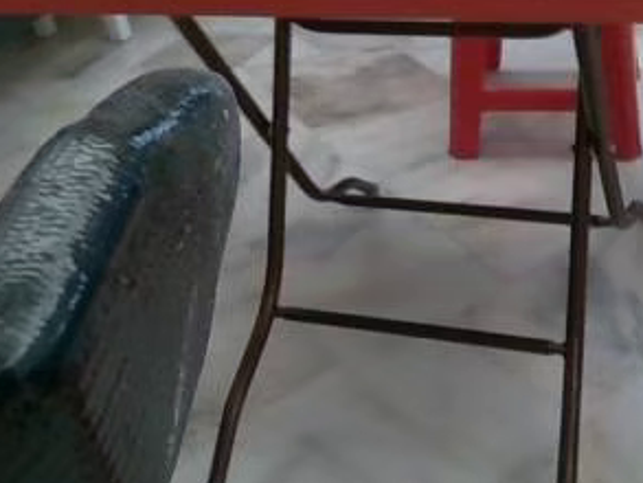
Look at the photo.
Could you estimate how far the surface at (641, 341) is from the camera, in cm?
about 117.0 centimeters
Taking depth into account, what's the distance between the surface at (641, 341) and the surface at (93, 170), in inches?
about 47.0 inches
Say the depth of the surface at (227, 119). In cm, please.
about 10.0 centimeters
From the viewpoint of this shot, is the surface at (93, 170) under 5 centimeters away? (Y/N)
N
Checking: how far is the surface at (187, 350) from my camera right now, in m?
about 0.083 meters
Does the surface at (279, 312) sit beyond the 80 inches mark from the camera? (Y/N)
N
